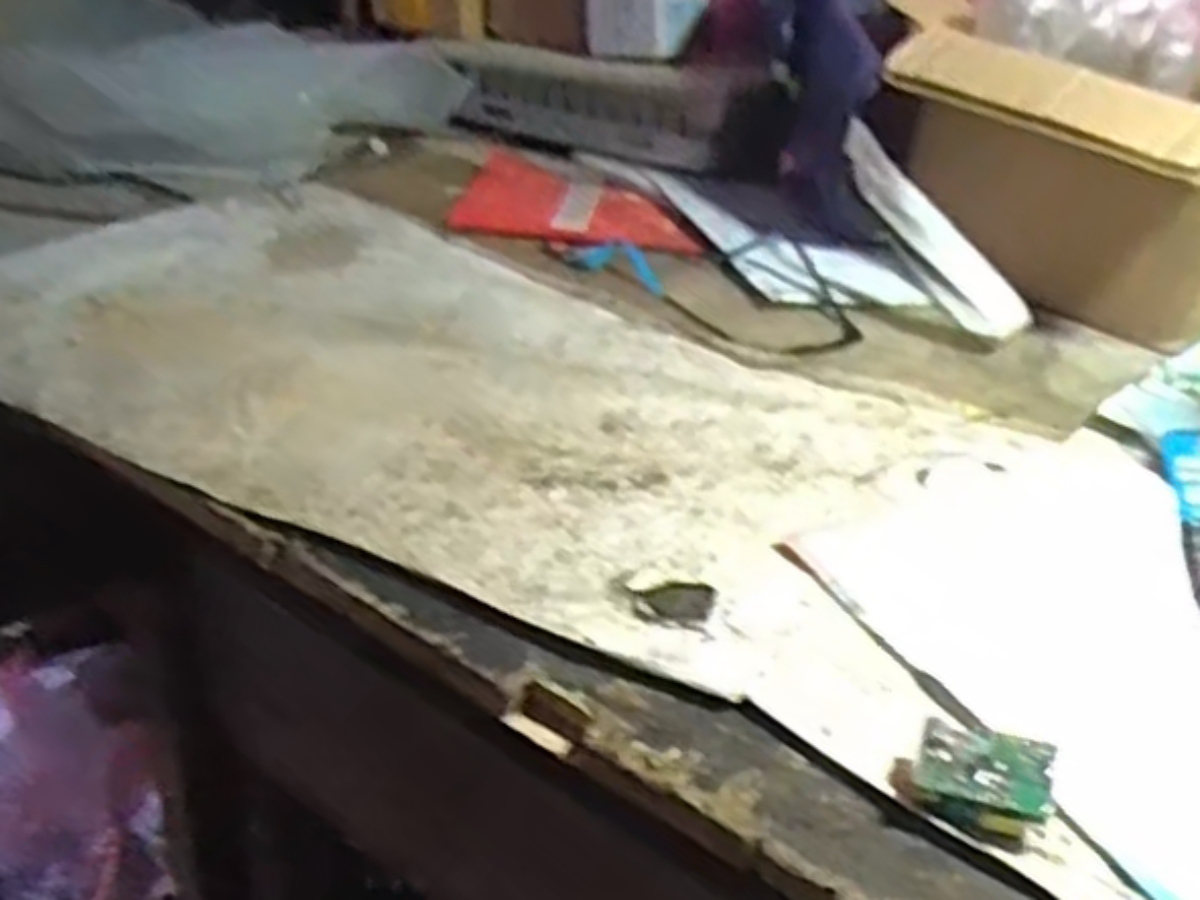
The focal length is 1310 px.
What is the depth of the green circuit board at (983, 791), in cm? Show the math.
Endpoints: (891, 768), (1054, 805)
Physical size ≈ 6.0 cm
Size in the image = √((1054 − 891)² + (805 − 768)²) = 167 px
Depth = focal length × physical size / size in the image = 1310 × 6.0 / 167 = 47.1 cm
